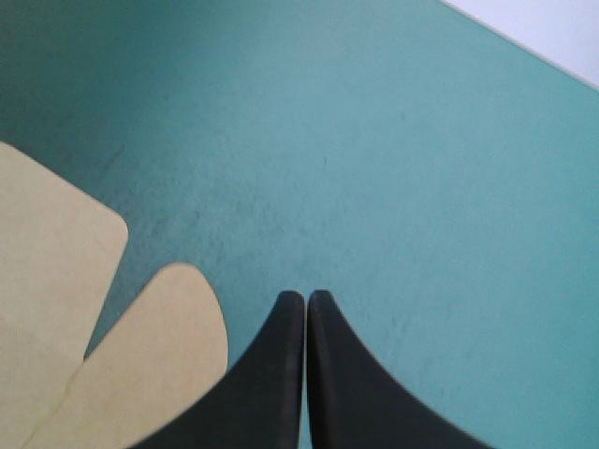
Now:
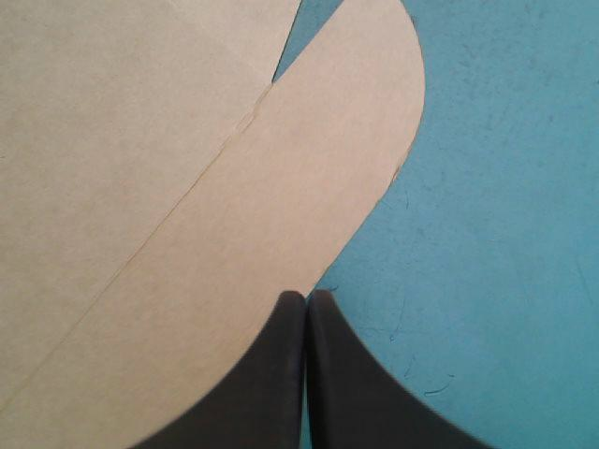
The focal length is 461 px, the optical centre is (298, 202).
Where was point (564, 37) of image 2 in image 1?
[412, 353]
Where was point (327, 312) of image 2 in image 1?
on the gripper
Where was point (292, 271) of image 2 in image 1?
out of view
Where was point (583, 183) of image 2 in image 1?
out of view
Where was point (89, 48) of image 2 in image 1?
out of view
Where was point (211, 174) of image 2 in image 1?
out of view
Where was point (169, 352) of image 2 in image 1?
out of view
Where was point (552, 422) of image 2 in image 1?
out of view
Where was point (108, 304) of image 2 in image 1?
out of view
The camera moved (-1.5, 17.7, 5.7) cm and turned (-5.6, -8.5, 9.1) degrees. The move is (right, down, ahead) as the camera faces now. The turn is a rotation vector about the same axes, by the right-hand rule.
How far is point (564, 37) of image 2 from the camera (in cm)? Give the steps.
Match in image 1: (412, 353)
Lens distortion: small
With the camera's turn undone = (412, 353) rotated by (5.6, 8.5, -9.1) degrees = (504, 285)
Shift in y = 285 - 37 = 248 px
Pixels from centre = 285 - 202 = 83 px
Depth = (focal length * move down - pixels from centre * move ahead) / shift = (461 * 17.7 - 83 * 5.7) / 248 = (8159.7 - 473.1) / 248 = 7686.6 / 248 = 31.0 cm
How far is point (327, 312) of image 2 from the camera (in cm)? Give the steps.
Match in image 1: it moves with the camera, so can't triangulate
Depth ≈ 10.4 cm
